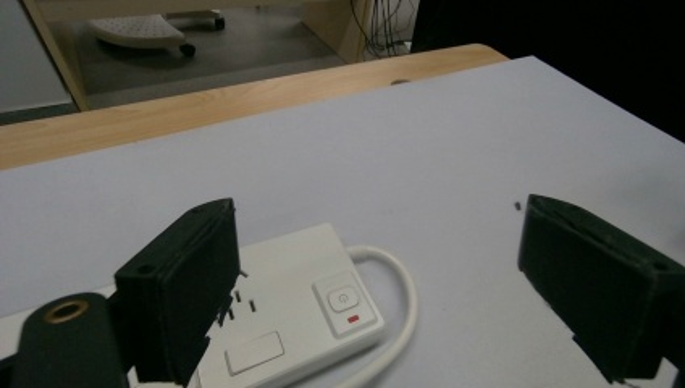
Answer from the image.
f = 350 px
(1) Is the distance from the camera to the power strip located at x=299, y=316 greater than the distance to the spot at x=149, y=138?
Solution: Nope
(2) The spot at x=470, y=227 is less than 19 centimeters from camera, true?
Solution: Nope
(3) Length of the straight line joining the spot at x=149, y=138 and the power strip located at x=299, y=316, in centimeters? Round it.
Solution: 27 centimeters
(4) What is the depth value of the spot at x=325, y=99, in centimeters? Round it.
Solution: 45 centimeters
